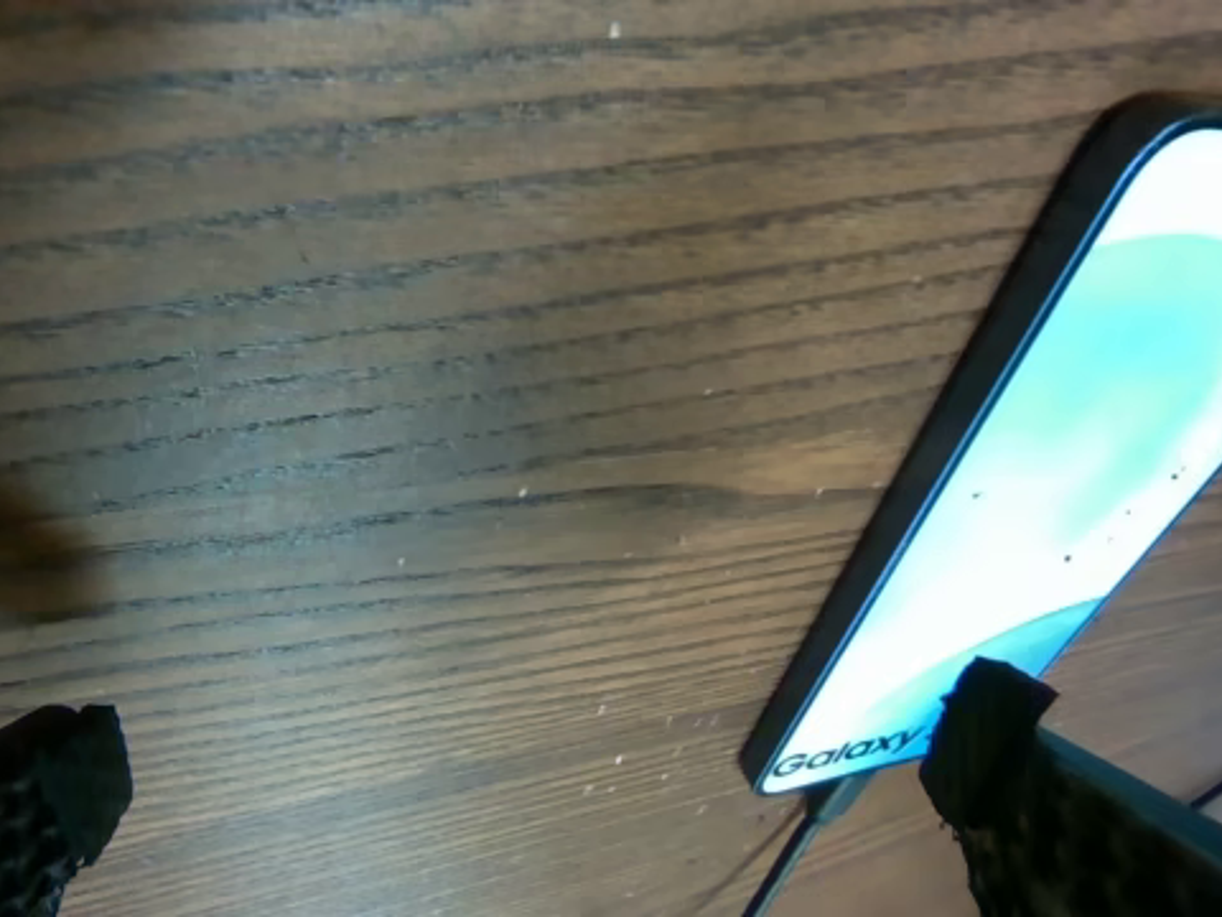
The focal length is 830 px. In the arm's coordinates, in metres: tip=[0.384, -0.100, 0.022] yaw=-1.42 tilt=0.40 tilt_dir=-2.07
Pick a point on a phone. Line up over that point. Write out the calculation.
Phone: pixel (1141, 347)
Going straight down, the gripper lands at: (425, 563)
Error right in the picture: about 0.114 m
Error up in the picture: about 0.019 m
Picture right, in the arm's axes = (cos(yaw), sin(yaw)) = (cos(-1.42), sin(-1.42)) = (0.150, -0.989)
Picture up, in the arm's axes = (-sin(yaw), cos(yaw)) = (0.989, 0.150)
Move = error right * picture right + error up * picture up = 0.114 * (0.150, -0.989) + 0.019 * (0.989, 0.150) = (0.036, -0.110) m
New position = tip + move = (0.384, -0.100) + (0.036, -0.110) = (0.420, -0.210) m
Distance to move = sqrt(0.036^2 + (-0.110)^2) = 0.116 m
Already lined up (within 0.02 m)? 0.116 >= 0.02, so no
